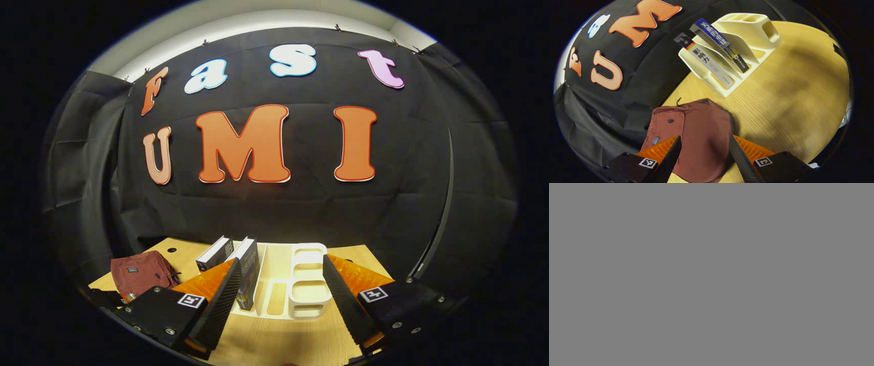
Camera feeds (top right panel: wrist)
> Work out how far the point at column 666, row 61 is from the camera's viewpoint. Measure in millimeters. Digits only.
545
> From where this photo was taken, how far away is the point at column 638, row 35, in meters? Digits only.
0.357
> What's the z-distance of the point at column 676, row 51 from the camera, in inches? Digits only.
21.1
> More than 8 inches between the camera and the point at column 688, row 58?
Yes
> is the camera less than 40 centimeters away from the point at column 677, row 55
No
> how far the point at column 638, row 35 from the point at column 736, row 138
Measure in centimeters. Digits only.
65.7
